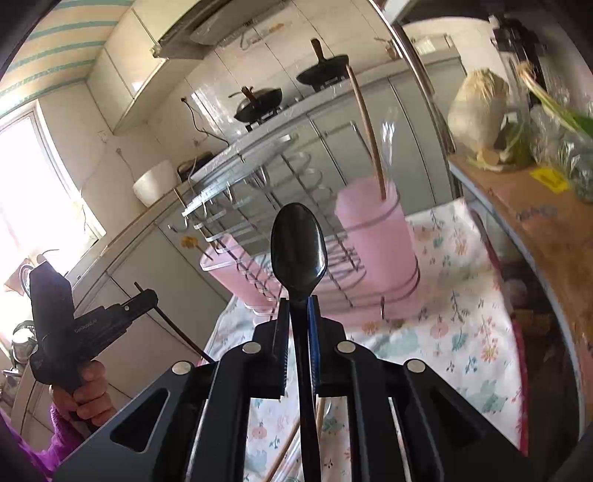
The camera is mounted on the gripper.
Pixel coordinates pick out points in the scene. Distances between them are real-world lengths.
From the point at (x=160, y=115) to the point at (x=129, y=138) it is 0.34 m.
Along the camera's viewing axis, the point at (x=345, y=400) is 0.22 m out.
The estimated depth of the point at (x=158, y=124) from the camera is 1.53 m.
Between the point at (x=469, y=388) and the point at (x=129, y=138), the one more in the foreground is the point at (x=469, y=388).
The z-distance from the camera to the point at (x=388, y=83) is 0.72 m.
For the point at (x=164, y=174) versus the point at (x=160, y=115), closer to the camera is the point at (x=164, y=174).
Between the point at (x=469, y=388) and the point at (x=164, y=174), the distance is 1.65 m.
